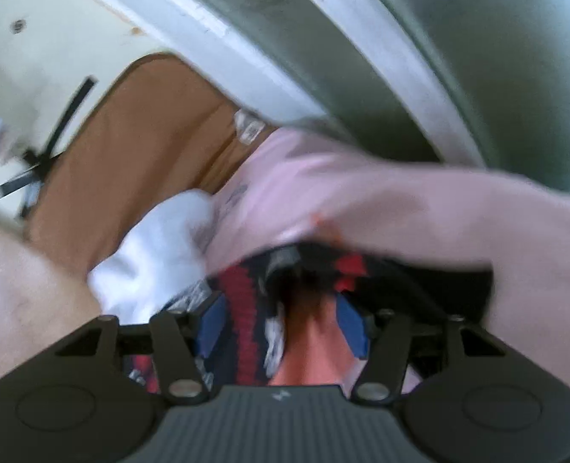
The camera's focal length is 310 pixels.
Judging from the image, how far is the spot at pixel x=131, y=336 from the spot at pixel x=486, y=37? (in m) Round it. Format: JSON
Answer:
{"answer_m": 0.25}
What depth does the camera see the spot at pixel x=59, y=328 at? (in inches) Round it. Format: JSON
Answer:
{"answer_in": 16}
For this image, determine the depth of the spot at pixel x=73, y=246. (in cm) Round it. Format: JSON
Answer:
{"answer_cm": 38}
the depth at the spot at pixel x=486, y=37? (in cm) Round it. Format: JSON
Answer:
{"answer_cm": 15}
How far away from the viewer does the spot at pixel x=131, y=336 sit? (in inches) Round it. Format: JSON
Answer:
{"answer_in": 3}
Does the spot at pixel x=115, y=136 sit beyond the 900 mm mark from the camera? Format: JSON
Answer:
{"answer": false}
